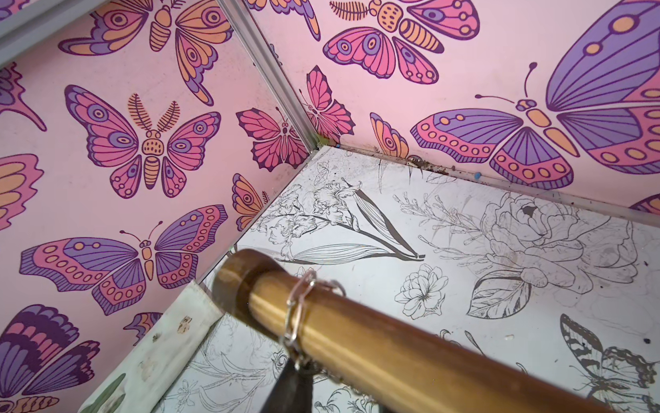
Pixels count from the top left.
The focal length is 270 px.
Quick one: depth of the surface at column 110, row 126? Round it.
44 cm, roughly.
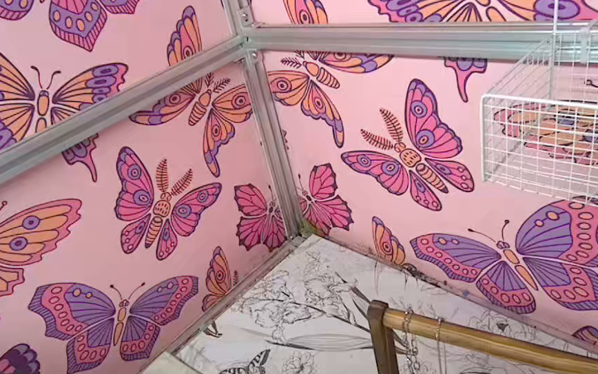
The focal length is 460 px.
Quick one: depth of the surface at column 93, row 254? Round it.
74 cm, roughly.
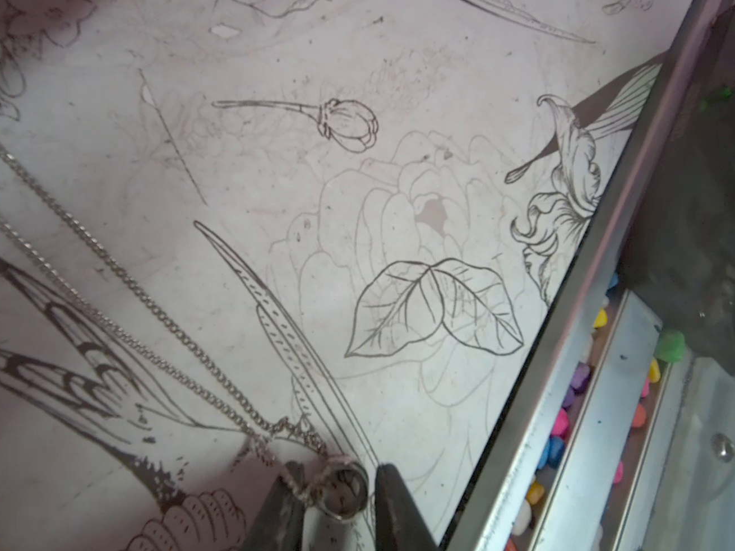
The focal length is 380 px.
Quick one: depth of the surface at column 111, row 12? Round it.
11 cm, roughly.
